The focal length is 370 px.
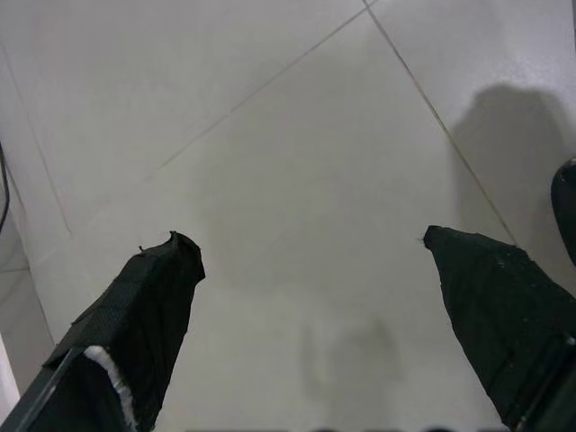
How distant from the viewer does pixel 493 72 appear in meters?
0.366

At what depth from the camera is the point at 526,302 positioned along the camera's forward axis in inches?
2.63

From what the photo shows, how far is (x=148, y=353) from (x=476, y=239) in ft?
0.249

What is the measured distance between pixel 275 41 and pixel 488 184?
0.946 feet

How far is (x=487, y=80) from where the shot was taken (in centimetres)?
36.8

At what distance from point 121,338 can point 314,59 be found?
16.51 inches

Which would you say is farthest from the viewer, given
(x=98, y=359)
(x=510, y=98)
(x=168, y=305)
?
(x=510, y=98)

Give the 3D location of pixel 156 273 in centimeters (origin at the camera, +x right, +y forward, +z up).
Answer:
(-2.8, 7.6, -1.1)

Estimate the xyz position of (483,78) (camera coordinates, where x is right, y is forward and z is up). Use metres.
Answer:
(0.188, 0.369, 0.138)

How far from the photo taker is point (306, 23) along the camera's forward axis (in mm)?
432

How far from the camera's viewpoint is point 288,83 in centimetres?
43.8

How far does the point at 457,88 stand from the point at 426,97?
0.031m

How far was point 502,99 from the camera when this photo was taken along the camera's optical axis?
36.3 centimetres

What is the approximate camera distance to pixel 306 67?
430 millimetres

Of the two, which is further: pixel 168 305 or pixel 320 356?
pixel 320 356

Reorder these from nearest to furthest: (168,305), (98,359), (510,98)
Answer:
(98,359), (168,305), (510,98)

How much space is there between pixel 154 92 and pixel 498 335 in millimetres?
540

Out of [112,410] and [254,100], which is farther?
[254,100]

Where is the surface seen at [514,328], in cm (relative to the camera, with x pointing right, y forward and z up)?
(4.1, 7.0, -2.1)

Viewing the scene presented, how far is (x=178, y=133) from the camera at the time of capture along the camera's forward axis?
0.501m

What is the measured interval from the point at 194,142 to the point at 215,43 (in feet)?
0.422

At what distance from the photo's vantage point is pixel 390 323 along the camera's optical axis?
391mm
